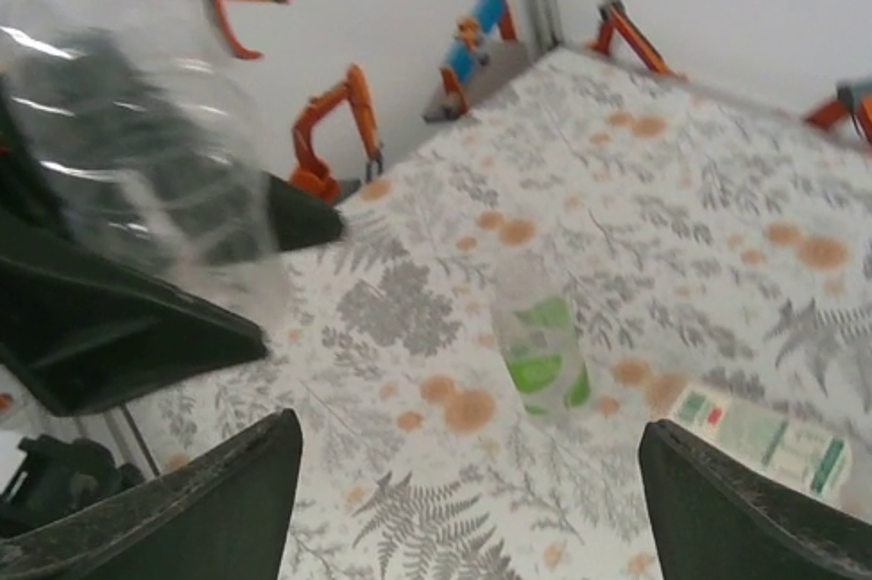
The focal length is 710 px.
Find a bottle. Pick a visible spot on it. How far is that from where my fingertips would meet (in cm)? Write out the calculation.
Where the fingertips would meet: at (467, 430), depth ≈ 14.9 cm
Bottle: at (133, 117), depth ≈ 19.2 cm
Forward = object depth − fingertip depth = 19.2 − 14.9 = 4.3 cm
Right of the fingertips ≈ -9.2 cm
Down from the fingertips ≈ -8.0 cm
Distance = √(forward² + right² + down²) = √(4.3² + (-9.2)² + (-8.0)²) = 12.9 cm
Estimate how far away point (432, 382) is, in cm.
65.2
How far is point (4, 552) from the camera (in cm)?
7.7
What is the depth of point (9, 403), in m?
0.808
